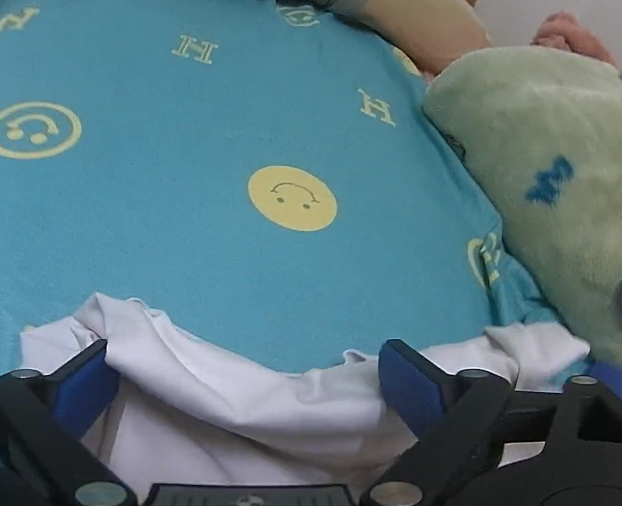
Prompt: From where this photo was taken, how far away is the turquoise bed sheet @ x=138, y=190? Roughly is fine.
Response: 0.33 metres.

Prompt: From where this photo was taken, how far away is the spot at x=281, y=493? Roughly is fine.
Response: 0.06 metres.

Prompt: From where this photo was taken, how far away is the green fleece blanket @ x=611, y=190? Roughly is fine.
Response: 0.40 metres.

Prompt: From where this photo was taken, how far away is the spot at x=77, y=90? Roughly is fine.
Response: 0.38 metres.

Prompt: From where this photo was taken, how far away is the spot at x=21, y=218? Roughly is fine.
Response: 0.28 metres.

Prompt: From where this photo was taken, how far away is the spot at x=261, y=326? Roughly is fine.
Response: 0.30 metres.

